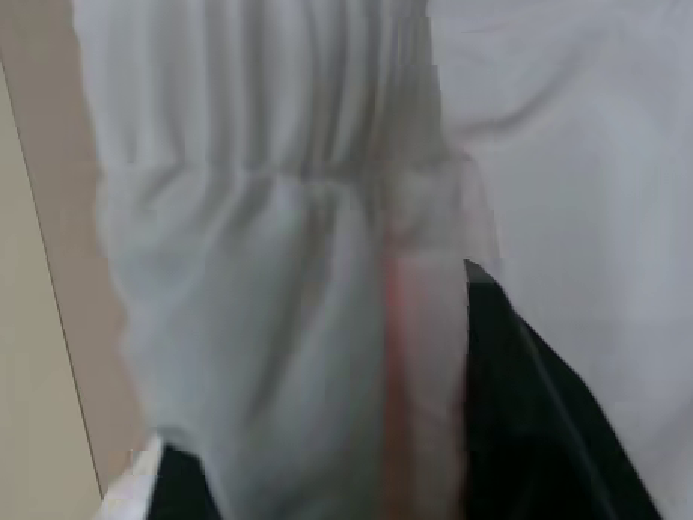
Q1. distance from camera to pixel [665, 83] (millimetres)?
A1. 201 mm

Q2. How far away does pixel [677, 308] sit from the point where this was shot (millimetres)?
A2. 182 mm

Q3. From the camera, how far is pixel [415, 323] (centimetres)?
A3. 6.4 cm

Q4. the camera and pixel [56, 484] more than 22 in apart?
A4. no

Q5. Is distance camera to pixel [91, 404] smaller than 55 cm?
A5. yes

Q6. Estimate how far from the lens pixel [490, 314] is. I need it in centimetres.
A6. 7.1 cm

